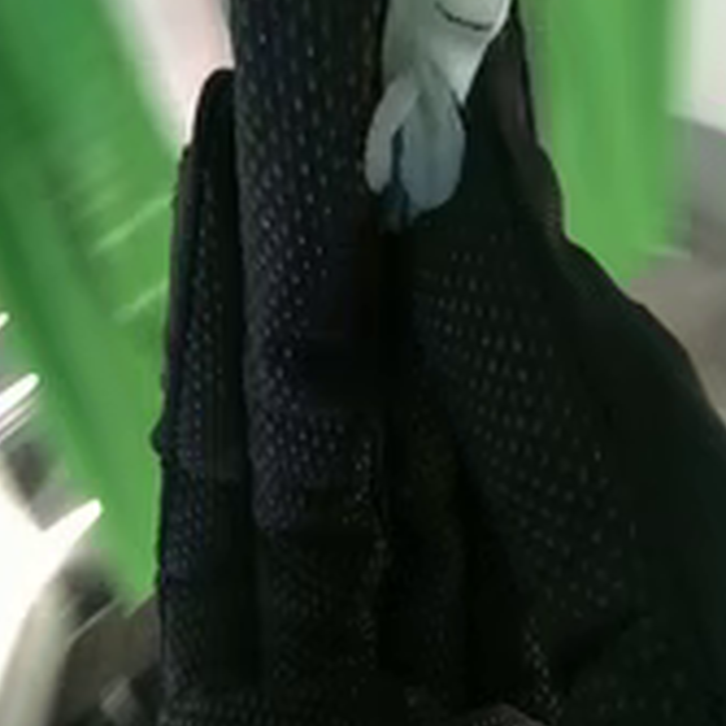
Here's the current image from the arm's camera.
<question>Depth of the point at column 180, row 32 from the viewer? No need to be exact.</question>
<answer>24 in</answer>
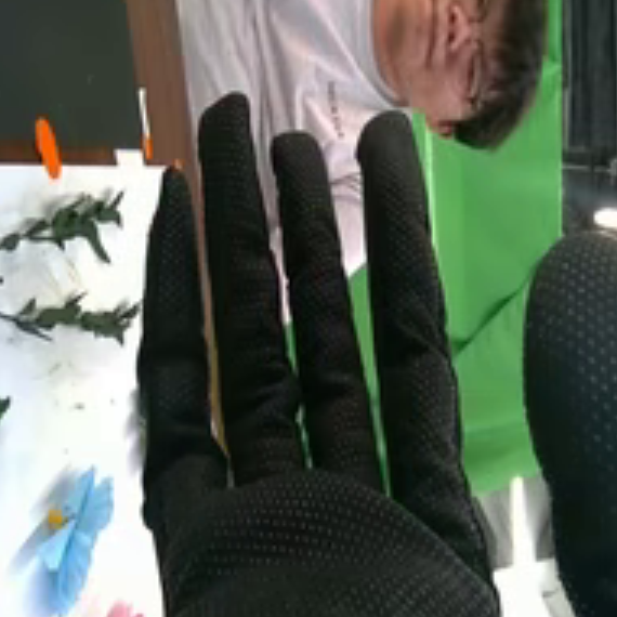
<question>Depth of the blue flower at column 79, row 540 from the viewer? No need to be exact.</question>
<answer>8 in</answer>
